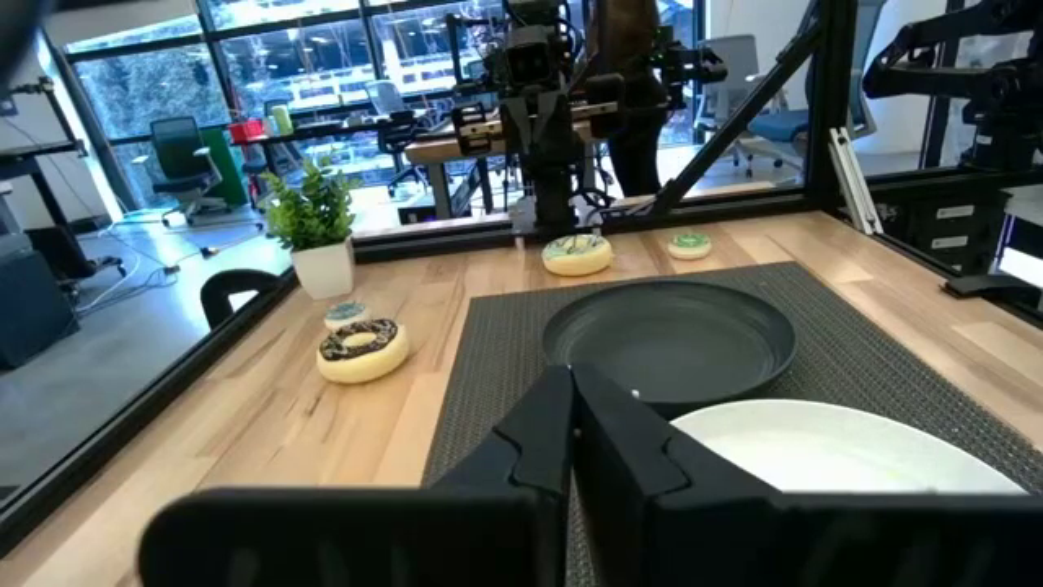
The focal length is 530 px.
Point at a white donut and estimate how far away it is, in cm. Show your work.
Position in the image: (352, 364)
Endpoints: (317, 362), (408, 340)
Span in the image = √((408 − 317)² + (362 − 340)²) = 94 px
True span ≈ 8.0 cm
Distance from the camera = focal length × true span ÷ span in the image = 530 × 8.0 ÷ 94 = 45.1 cm
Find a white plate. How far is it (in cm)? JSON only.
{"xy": [817, 447], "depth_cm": 30.4}
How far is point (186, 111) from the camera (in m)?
3.942
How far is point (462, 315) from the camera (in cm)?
56.5
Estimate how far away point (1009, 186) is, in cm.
69.6
